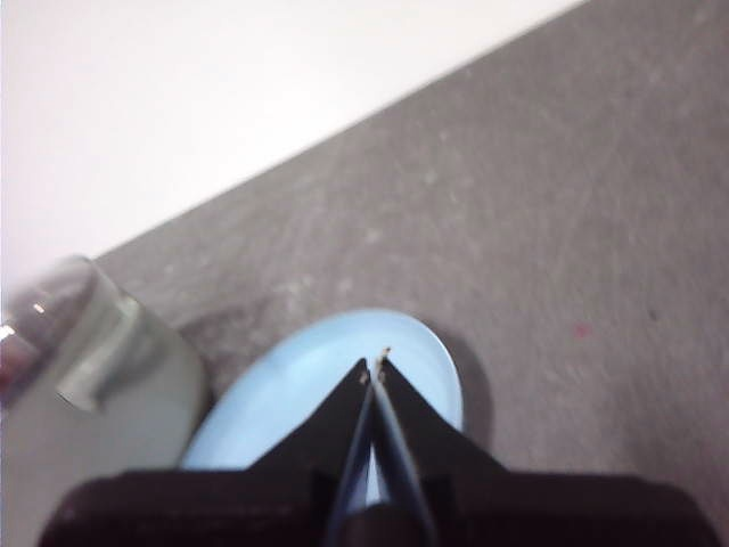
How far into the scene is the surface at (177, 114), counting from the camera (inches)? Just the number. 31
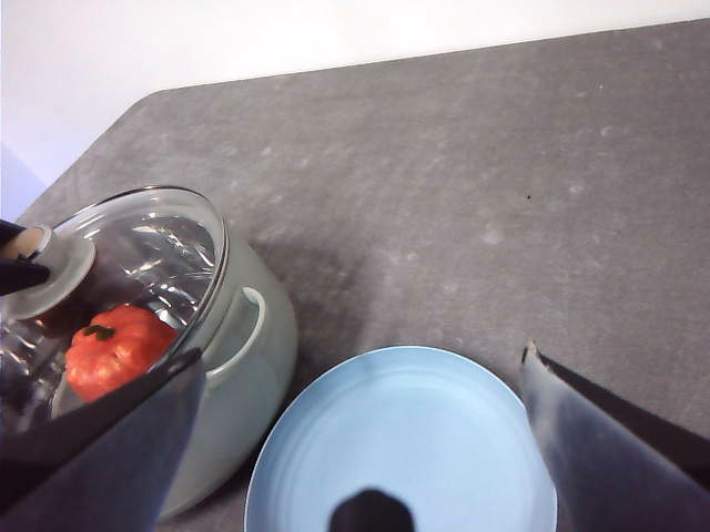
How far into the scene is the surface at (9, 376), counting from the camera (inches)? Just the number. 15
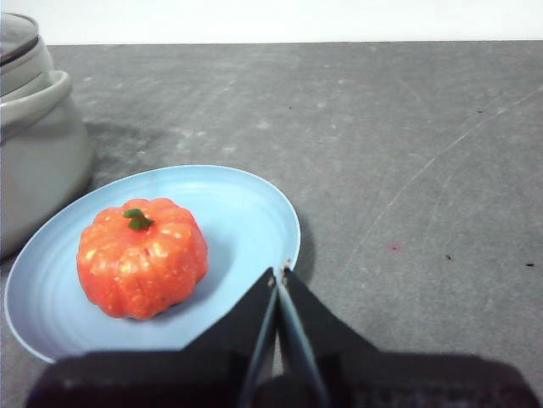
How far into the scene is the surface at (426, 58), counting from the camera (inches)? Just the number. 23
